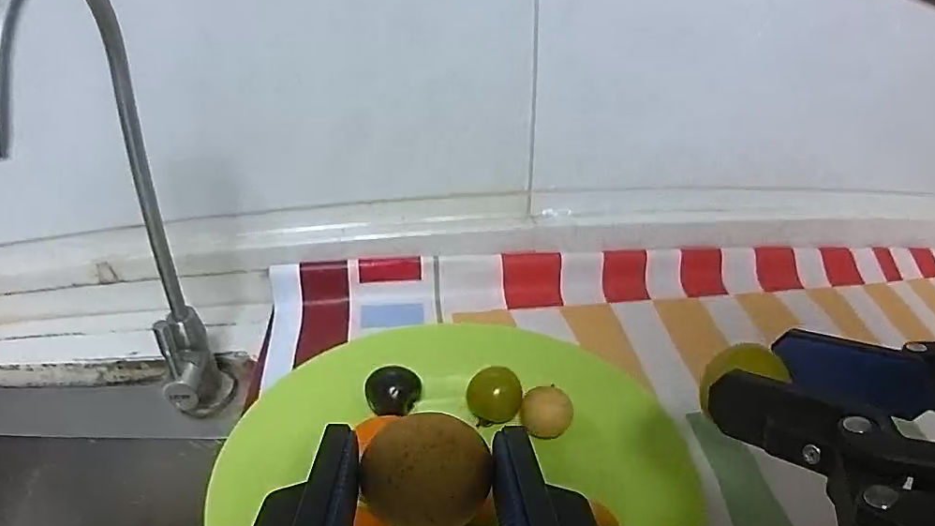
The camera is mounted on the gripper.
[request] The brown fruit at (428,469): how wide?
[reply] 2.6 centimetres
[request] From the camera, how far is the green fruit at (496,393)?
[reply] 27.3 centimetres
